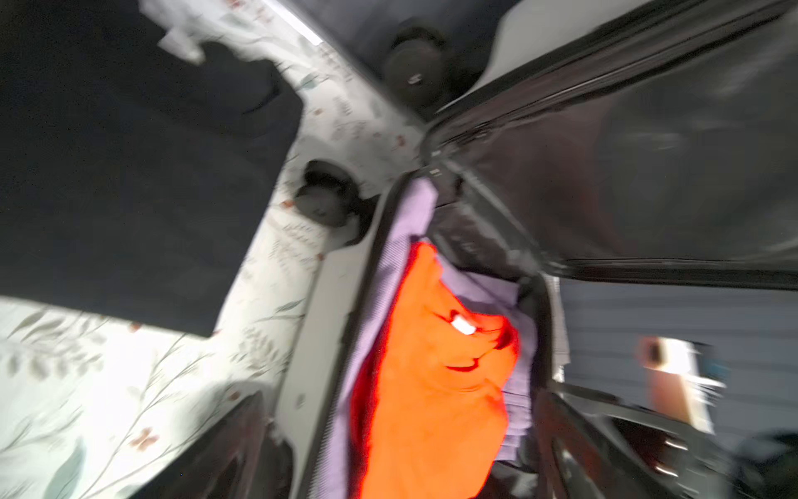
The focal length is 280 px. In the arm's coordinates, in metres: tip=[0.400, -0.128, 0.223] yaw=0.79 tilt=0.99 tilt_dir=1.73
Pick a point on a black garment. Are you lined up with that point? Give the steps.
Black garment: pixel (145, 144)
Spot straight below the gripper: (235, 365)
Gap right in the image ≈ -0.086 m
Gap up in the image ≈ 0.148 m
Image right, in the arm's axes = (cos(yaw), sin(yaw)) = (cos(0.79), sin(0.79)) = (0.704, 0.710)
Image up, in the arm's axes = (-sin(yaw), cos(yaw)) = (-0.710, 0.704)
Move = gap right × image right + gap up × image up = -0.086 × (0.704, 0.710) + 0.148 × (-0.710, 0.704) = (-0.166, 0.043) m
Target = tip + move = (0.400, -0.128) + (-0.166, 0.043) = (0.234, -0.085) m
Distance to move = √((-0.166)² + 0.043²) = 0.171 m
Lined up (within 0.02 m)? 0.171 ≥ 0.02, so no
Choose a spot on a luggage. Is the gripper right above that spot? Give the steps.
Luggage: pixel (611, 167)
Spot straight below the gripper: (235, 365)
Gap right in the image ≈ 0.213 m
Gap up in the image ≈ 0.153 m
Image right, in the arm's axes = (cos(yaw), sin(yaw)) = (cos(0.79), sin(0.79)) = (0.704, 0.710)
Image up, in the arm's axes = (-sin(yaw), cos(yaw)) = (-0.710, 0.704)
Move = gap right × image right + gap up × image up = 0.213 × (0.704, 0.710) + 0.153 × (-0.710, 0.704) = (0.041, 0.259) m
Target = tip + move = (0.400, -0.128) + (0.041, 0.259) = (0.441, 0.131) m
Distance to move = √(0.041² + 0.259²) = 0.262 m
Lined up (within 0.02 m)? 0.262 ≥ 0.02, so no
